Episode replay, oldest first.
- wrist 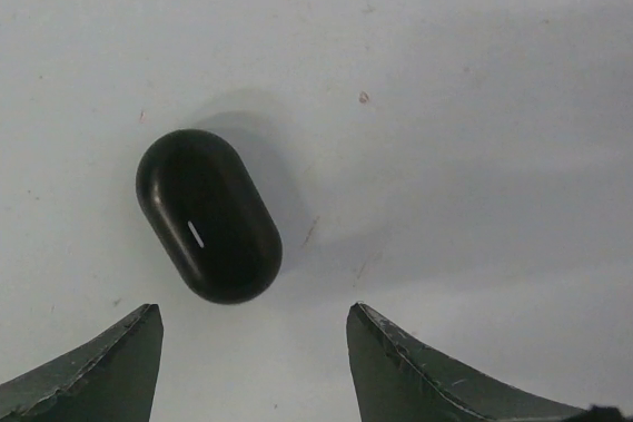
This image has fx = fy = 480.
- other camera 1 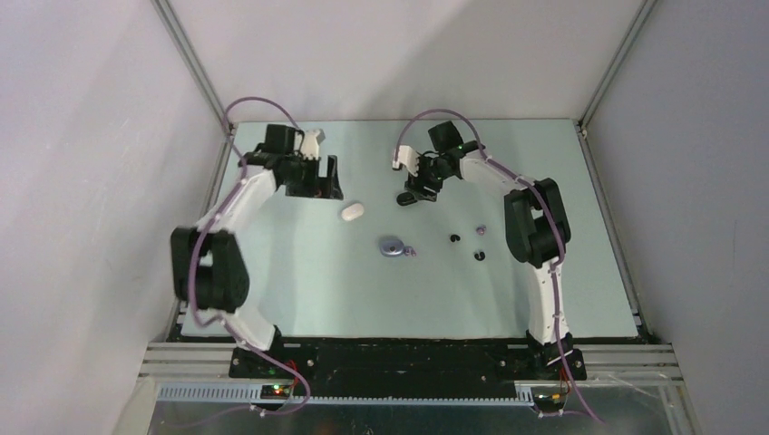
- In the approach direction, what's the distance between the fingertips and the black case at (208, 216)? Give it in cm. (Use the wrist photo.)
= 4
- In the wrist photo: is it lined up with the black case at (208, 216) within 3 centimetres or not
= Yes
